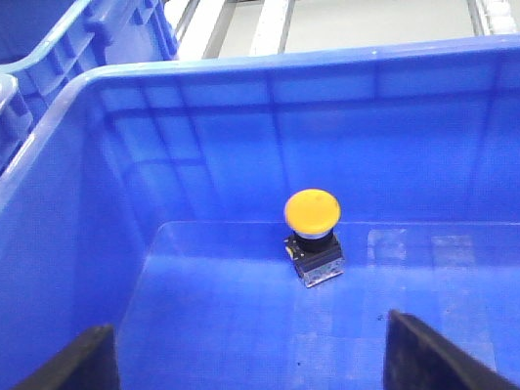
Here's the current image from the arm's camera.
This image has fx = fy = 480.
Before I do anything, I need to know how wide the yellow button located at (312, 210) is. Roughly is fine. about 4 cm
